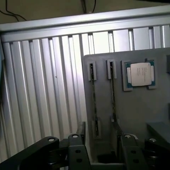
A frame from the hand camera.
Operator: Can you estimate how far the spot at pixel 87,130 is from the slatted table at 45,88, in centimeters? Reply in plain English.
Robot: Looks like 12.5 cm.
Operator: Checking: how far is the grey parts holder at 141,110 from my camera right now, in centimeters? Reply in plain English.
Robot: Looks like 27.3 cm.
Operator: Can you tell how far the spot at pixel 19,63 is from the camera, in centimeters? Reply in plain English.
Robot: The camera is 29.3 cm from the spot at pixel 19,63.
Operator: i need the depth for the slatted table at 45,88
(in centimeters) Reply in plain English.
Robot: Approximately 29.4 cm.
Operator: What's the range from the camera to the CPU chip at 139,74, in centimeters? Reply in plain English.
Robot: 25.5 cm from the camera.
Operator: Work out how far the spot at pixel 81,35 is from the grey parts holder at 141,110. (in centimeters) Reply in plain English.
Robot: It's about 19.2 cm.
